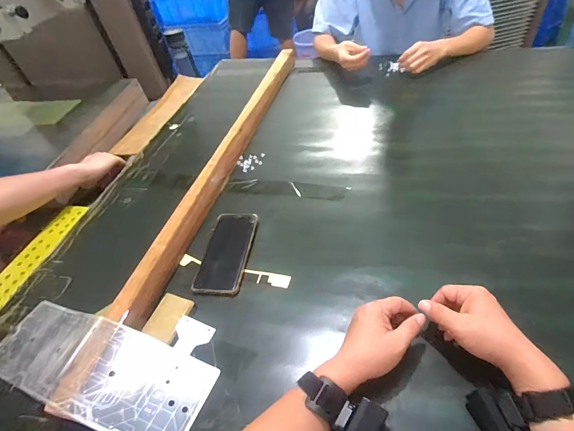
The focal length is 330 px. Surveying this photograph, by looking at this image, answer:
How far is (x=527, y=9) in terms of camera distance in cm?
183.3

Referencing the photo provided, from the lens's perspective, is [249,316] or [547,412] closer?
[547,412]

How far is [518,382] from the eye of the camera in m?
0.317

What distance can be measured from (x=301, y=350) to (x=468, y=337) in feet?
0.712

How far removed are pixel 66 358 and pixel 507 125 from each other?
1018 millimetres

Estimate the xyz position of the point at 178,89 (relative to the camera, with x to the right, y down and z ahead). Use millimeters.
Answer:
(-363, -430, 1190)

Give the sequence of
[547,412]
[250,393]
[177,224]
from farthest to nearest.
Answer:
[177,224] → [250,393] → [547,412]

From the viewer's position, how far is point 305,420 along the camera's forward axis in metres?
0.332

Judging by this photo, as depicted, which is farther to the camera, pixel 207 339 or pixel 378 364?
pixel 207 339

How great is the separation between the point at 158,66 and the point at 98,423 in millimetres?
1253

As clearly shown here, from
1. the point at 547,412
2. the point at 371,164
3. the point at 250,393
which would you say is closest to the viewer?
the point at 547,412

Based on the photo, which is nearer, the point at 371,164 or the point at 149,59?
the point at 371,164

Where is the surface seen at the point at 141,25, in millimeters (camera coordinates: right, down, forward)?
(-492, -652, 1221)

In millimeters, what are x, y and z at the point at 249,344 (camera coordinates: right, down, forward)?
(-49, 181, 461)

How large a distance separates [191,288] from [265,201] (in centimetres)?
22.4

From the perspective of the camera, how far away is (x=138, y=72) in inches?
52.46

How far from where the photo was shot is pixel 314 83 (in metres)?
1.005

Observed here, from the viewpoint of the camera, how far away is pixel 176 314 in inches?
19.35

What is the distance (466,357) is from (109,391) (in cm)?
44.4

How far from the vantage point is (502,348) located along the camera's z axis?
327 millimetres

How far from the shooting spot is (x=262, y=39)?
2.415m

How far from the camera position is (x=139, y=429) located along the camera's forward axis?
39.6cm

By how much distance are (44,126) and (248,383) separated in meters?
0.982
